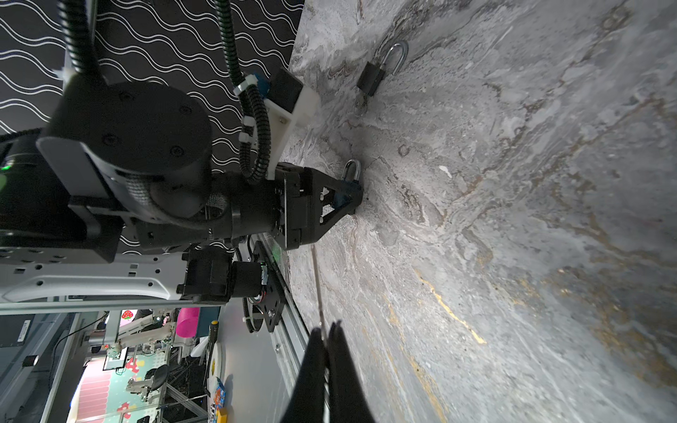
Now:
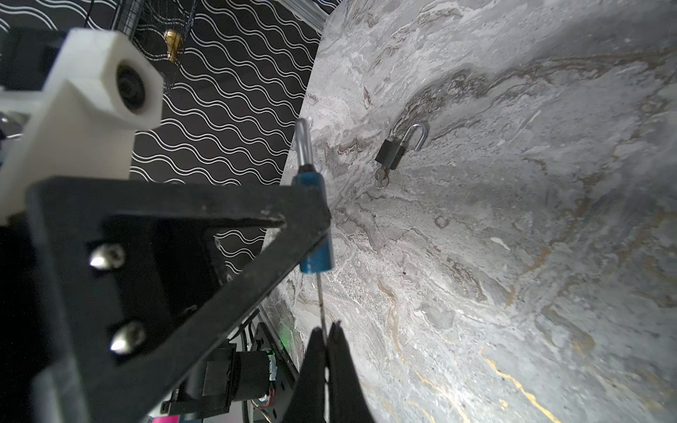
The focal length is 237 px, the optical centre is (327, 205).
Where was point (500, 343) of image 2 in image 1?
[427, 256]
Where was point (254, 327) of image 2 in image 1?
[252, 243]
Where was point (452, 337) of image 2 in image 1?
[394, 252]
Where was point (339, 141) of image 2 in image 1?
[329, 63]
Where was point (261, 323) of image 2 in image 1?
[259, 241]
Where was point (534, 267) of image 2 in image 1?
[466, 193]
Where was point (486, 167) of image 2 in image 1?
[450, 93]
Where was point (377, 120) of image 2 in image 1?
[365, 38]
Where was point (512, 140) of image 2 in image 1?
[479, 63]
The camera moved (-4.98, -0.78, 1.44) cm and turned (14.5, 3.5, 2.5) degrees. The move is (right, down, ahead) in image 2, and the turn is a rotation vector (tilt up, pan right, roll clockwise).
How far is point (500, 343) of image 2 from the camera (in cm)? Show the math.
Match in image 1: (427, 256)
Lens distortion: small, but non-square pixels can throw off triangulation
Estimated depth ≈ 16.5 cm
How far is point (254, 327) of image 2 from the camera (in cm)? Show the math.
Match in image 1: (252, 243)
Lens distortion: small, but non-square pixels can throw off triangulation
Estimated depth ≈ 51.1 cm
